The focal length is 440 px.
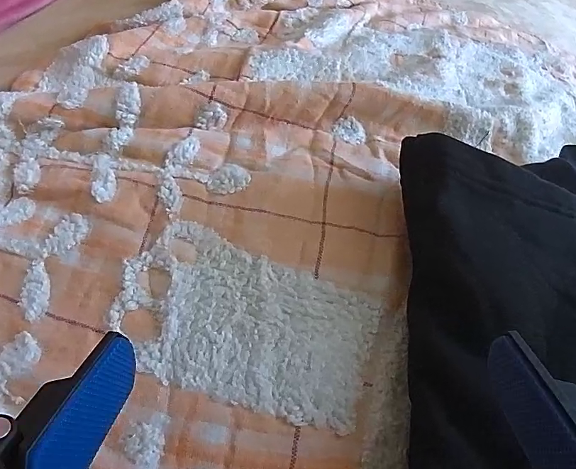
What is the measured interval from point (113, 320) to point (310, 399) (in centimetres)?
8.4

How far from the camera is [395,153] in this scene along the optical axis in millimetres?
255

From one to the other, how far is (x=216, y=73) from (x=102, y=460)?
237 mm

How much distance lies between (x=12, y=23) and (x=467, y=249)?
0.43 metres

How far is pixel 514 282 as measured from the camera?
0.17 metres

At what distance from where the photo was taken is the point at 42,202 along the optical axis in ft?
0.62

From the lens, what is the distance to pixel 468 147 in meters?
0.21

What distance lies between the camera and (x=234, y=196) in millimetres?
210

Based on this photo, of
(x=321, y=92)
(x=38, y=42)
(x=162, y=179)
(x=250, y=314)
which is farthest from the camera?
(x=38, y=42)

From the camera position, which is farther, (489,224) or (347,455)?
(489,224)

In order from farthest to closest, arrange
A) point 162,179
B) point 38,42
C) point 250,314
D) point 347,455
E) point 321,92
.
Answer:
1. point 38,42
2. point 321,92
3. point 162,179
4. point 250,314
5. point 347,455

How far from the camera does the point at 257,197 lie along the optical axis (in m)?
0.21

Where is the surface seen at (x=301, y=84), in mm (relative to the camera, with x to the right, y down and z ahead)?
(8, -87, 246)

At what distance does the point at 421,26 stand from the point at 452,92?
124mm

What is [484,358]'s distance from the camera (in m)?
0.16

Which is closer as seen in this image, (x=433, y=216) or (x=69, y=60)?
(x=433, y=216)

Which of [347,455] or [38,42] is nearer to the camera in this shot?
[347,455]

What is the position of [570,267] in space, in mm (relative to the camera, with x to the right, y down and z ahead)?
(141, 18, 186)

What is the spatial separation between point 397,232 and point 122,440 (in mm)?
158

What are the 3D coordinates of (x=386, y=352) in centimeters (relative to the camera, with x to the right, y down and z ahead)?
(4.1, 5.0, 17.6)

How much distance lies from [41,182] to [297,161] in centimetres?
13.5

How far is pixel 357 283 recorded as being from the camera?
0.635 feet

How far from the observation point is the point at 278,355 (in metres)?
0.17
